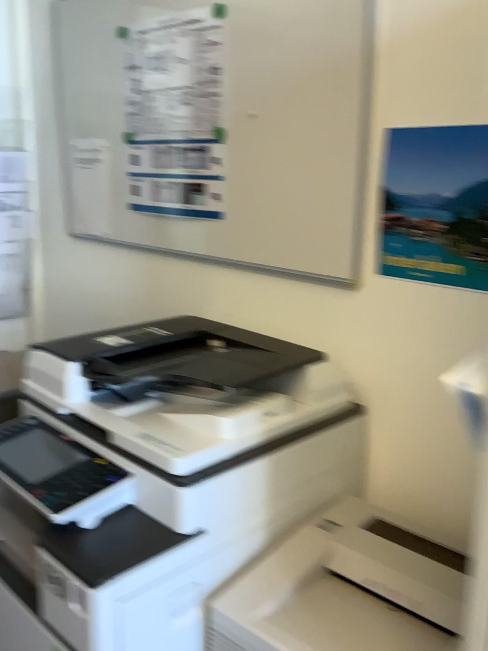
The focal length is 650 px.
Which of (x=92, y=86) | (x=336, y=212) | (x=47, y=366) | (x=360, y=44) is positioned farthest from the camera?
(x=92, y=86)

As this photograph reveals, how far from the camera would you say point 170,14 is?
1.70 metres

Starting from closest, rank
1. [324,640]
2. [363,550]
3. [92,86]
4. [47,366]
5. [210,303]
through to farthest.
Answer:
[324,640] → [363,550] → [47,366] → [210,303] → [92,86]

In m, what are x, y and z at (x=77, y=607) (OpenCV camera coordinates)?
(-0.26, 0.44, 1.02)

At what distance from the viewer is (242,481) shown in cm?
121

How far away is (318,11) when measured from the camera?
1350 mm

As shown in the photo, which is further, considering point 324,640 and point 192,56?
point 192,56

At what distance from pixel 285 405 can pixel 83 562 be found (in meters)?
0.46

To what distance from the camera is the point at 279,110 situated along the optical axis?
4.79 feet

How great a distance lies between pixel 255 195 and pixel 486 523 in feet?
3.47

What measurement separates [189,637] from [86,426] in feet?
1.30

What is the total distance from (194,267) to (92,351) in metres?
0.45

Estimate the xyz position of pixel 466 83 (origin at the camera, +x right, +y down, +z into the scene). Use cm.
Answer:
(36, -40, 105)

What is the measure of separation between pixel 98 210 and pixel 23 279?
1.59 ft

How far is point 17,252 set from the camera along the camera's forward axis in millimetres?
2286

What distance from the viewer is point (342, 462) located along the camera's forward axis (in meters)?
1.35

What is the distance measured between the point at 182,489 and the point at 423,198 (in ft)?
2.29

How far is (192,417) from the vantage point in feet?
4.00

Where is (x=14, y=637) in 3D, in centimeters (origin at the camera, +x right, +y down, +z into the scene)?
(-47, 63, 133)

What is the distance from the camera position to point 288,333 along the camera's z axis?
156 cm

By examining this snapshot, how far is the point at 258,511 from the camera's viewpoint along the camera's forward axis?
1197 mm

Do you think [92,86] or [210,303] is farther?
[92,86]
